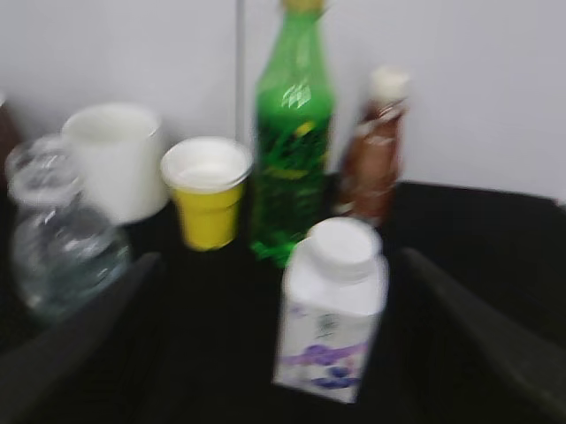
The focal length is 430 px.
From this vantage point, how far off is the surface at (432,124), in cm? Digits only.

51.1

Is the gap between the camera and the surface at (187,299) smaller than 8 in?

No.

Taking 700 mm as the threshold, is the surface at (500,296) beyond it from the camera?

No.

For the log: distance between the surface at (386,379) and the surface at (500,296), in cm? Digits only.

14.5

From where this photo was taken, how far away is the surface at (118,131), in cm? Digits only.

51.6

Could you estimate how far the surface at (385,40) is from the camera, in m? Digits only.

0.459

